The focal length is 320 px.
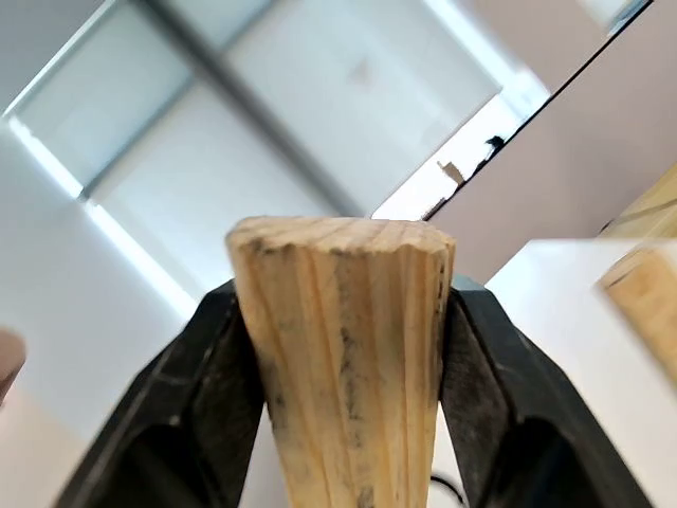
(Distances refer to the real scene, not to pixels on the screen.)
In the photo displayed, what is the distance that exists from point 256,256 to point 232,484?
4.4 cm

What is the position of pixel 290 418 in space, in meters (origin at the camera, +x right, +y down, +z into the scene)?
(-0.013, 0.037, 0.076)

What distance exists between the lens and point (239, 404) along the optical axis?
0.210ft

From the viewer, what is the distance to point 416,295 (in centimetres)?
6.4

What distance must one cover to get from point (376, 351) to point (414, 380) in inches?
0.47

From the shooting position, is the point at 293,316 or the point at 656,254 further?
the point at 656,254

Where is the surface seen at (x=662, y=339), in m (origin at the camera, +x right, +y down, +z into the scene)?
(0.178, 0.042, 0.178)

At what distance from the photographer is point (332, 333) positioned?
0.218ft

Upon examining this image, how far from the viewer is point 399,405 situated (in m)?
0.07

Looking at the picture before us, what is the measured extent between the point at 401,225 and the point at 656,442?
0.44 meters

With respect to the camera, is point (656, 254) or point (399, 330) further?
point (656, 254)

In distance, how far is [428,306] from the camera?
0.07 metres

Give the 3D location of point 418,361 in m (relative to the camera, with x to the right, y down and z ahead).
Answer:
(0.016, 0.021, 0.070)

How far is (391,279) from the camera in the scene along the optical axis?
0.206ft

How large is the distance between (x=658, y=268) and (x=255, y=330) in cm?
22.7

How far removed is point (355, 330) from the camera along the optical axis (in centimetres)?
6.6

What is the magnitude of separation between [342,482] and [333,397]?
29 mm

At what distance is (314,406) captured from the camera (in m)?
0.07

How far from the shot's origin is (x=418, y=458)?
81 mm
